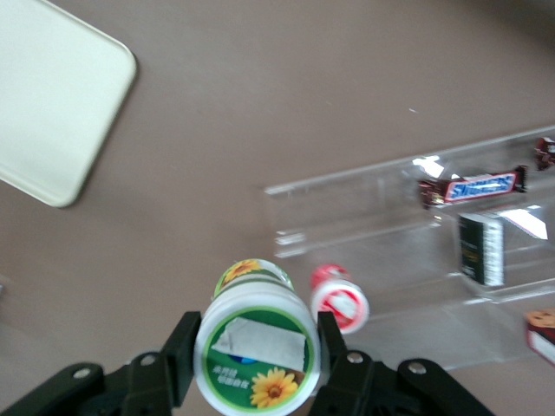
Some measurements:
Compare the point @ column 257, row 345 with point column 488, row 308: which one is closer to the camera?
The point @ column 257, row 345
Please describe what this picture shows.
A black gripper is positioned around a white container with a green and yellow floral label, beside a clear plastic tray with a Snickers bar and other small packaged items, while a pale, rounded-corner object lies at the upper left.
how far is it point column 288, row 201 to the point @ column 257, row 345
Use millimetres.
Approximately 385 mm
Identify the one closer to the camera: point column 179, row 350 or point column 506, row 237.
Point column 179, row 350
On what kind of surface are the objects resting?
A plain, brownish-grey surface.
